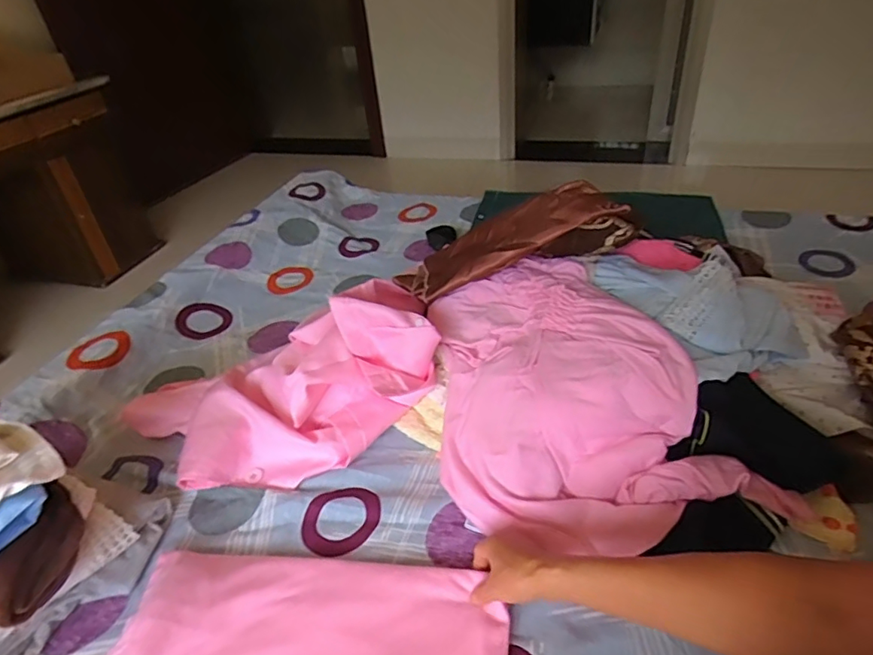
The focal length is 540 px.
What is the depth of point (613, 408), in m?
0.606
